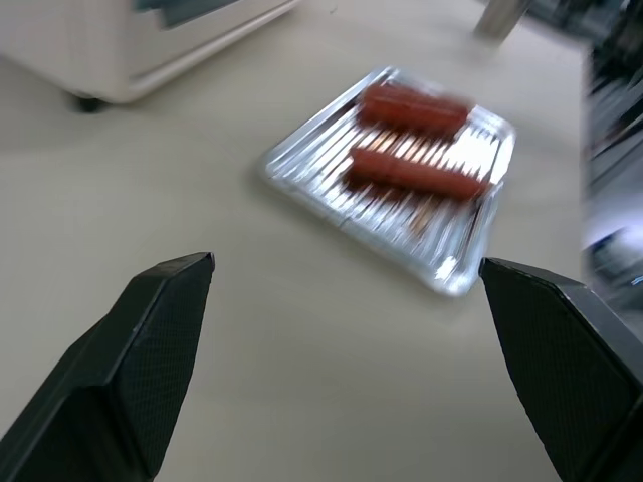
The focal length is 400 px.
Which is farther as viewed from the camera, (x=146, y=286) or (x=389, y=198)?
(x=389, y=198)

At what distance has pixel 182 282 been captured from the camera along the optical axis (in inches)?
3.11

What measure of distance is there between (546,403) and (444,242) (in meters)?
0.162

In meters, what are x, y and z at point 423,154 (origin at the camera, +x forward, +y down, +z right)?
(0.282, -0.063, 0.073)

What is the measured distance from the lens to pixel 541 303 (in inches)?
2.96

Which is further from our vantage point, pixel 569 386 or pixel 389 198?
pixel 389 198

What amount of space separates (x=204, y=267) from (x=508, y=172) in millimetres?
266

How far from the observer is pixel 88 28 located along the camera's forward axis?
187 millimetres

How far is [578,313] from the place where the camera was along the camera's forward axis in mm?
67

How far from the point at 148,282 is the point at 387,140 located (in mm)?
237

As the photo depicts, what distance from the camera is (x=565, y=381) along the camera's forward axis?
67 mm

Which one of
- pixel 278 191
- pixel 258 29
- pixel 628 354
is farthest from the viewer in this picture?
pixel 258 29

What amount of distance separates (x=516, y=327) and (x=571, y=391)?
0.018 metres

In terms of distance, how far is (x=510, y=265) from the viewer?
9.0 centimetres

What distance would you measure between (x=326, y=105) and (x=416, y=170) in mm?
84

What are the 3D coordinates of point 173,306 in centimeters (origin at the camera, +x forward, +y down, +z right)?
(7.2, 1.2, -2.7)

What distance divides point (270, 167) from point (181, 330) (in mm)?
165

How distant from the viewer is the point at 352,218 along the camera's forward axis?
22.1cm

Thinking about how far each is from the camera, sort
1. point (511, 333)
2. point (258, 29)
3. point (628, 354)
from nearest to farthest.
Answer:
point (628, 354), point (511, 333), point (258, 29)

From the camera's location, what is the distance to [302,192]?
223mm

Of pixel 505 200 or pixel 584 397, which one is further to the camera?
pixel 505 200

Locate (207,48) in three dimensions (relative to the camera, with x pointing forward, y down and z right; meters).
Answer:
(0.264, -0.130, -0.076)

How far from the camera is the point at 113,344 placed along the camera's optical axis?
0.061 m
